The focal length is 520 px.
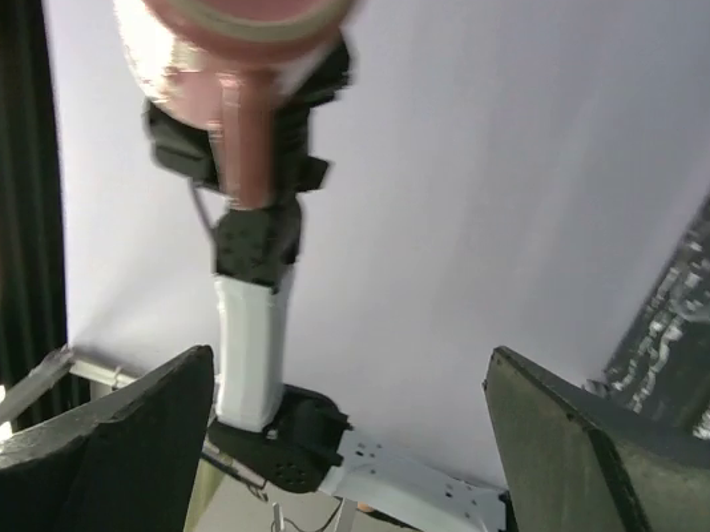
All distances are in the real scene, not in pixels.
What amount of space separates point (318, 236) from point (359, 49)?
0.894ft

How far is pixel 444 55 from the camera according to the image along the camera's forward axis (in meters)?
0.655

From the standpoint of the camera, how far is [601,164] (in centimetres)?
66.8

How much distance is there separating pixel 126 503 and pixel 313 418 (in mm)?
472

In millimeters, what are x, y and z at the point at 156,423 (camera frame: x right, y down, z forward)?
(-39, 31, 100)

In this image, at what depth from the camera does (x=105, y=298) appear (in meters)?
0.966

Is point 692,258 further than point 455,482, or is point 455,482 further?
point 692,258

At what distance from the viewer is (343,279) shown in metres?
0.830

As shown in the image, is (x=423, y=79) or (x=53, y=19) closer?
(x=423, y=79)

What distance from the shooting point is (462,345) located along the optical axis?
32.87 inches

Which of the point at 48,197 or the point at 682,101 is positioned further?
the point at 48,197

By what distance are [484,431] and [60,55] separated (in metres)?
0.904

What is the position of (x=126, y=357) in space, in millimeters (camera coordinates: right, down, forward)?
(-453, 181, 1022)

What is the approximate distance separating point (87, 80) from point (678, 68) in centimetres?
79.5

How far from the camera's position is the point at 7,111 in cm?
212.6

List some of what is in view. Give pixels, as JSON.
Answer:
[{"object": "pink mug", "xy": [229, 39]}]

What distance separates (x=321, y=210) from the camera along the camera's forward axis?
0.787 meters

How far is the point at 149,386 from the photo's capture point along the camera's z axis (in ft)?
0.347
